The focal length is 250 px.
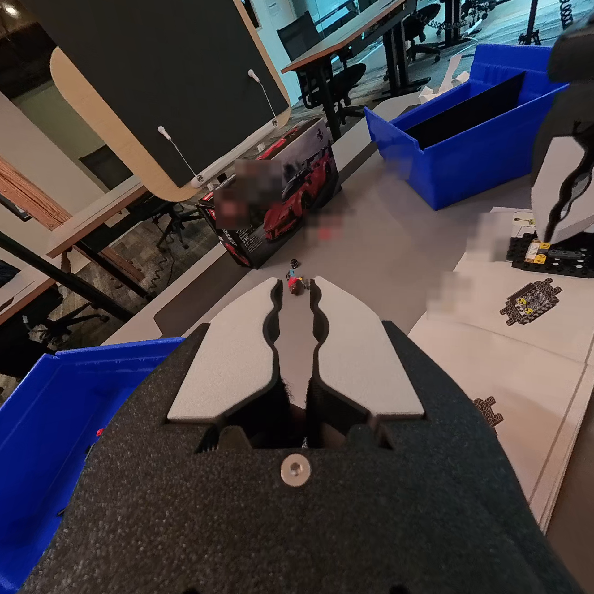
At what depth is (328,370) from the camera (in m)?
0.075

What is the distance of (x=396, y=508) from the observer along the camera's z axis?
0.146 ft

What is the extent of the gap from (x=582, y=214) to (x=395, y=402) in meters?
0.283

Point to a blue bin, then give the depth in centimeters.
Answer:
(466, 154), 31.3 centimeters

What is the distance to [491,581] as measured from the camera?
1.46 inches

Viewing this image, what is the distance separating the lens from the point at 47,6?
1.069ft

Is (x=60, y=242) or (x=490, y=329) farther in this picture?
(x=60, y=242)

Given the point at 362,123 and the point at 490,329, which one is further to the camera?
the point at 362,123

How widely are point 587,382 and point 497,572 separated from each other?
0.788 ft

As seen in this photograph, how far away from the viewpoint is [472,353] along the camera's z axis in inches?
9.09

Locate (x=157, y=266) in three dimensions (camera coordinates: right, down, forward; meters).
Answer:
(-1.400, -0.308, 2.492)

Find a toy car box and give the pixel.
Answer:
[279, 199]

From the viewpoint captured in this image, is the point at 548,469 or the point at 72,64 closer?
the point at 548,469

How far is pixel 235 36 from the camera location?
1.441ft

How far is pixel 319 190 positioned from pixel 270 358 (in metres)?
0.483

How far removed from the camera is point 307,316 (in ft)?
1.141

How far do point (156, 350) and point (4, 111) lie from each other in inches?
233.33

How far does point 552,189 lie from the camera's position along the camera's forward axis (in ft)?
0.740

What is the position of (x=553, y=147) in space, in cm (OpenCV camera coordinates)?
(22.4, -13.0, 21.7)
